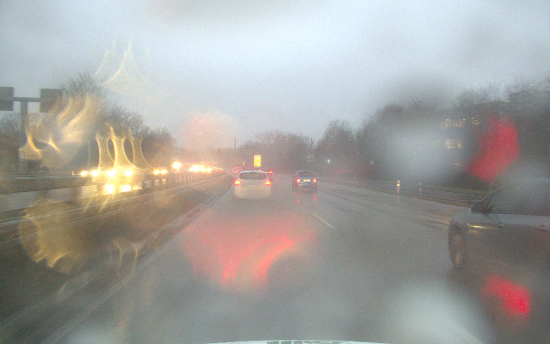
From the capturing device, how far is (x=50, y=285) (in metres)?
5.89

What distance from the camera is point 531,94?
43907mm

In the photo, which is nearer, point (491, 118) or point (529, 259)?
point (529, 259)

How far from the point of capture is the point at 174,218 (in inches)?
547

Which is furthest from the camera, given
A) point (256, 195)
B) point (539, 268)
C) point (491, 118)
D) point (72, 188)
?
point (491, 118)

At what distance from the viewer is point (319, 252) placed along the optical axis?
893 cm

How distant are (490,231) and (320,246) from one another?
3.63 metres

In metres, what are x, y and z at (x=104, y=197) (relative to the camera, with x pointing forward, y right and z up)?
(10.06, -3.79, -0.58)

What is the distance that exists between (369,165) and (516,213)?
59225 mm

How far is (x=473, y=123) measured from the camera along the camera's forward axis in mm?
47664

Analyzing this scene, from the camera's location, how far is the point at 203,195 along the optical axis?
1019 inches

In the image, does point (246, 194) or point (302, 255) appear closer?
point (302, 255)

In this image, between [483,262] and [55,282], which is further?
[483,262]

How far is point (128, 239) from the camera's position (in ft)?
30.7

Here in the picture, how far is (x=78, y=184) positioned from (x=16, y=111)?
34954 millimetres

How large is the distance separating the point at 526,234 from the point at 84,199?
858cm

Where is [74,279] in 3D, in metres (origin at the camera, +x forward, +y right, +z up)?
(6.21, -2.75, -1.41)

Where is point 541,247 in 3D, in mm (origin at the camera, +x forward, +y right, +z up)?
(5364, 3034, -860)

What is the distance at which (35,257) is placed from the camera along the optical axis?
744 cm

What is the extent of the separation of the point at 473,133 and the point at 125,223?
4358cm

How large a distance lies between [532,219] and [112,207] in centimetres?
762

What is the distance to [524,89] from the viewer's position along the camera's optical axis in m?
44.5

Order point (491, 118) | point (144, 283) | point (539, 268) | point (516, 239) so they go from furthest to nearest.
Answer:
point (491, 118) → point (144, 283) → point (516, 239) → point (539, 268)
